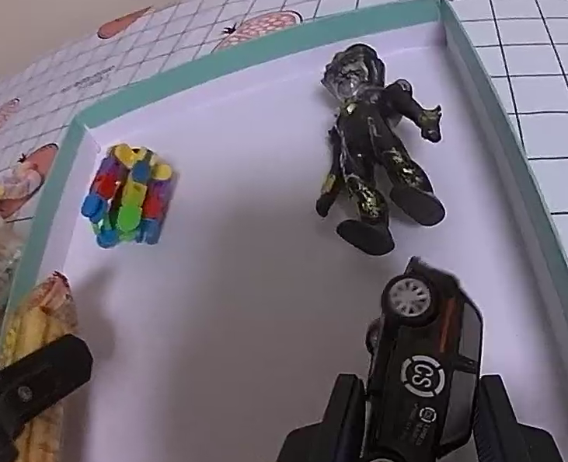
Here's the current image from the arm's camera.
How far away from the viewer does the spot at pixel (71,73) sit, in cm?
41.8 centimeters.
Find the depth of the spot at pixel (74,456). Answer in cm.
17.9 centimeters.
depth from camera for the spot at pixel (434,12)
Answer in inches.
8.9 inches.
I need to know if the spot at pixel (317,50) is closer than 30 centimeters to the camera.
Yes.
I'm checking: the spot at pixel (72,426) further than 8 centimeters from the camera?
Yes.
